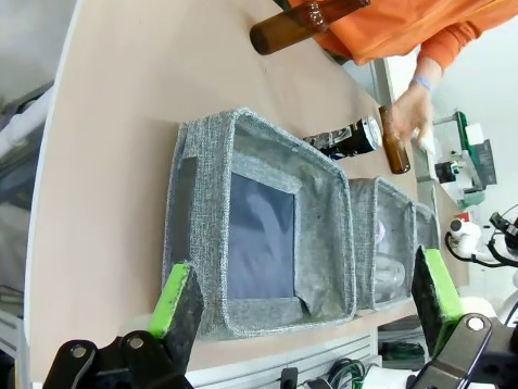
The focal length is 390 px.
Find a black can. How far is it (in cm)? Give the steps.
Location: (361, 138)
Edge pixels: (340, 129), (349, 157)
Span in pixels = √((349 - 340)² + (157 - 129)²) = 29 px
Real span ≈ 4.6 cm
Depth = focal length × real span / span in pixels = 390 × 4.6 / 29 = 61.9 cm
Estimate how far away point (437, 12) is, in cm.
72.8
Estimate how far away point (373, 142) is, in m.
0.584
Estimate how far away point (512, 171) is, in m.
2.431
